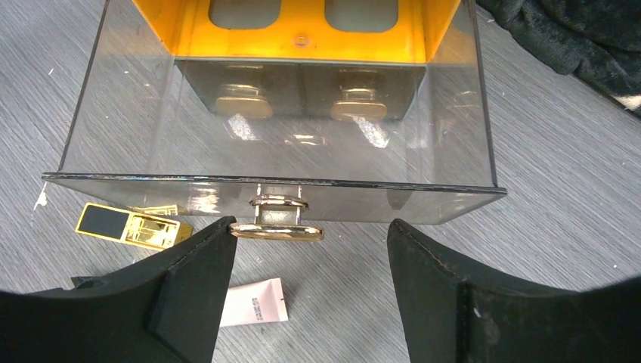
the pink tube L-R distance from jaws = 3.7 centimetres to the left
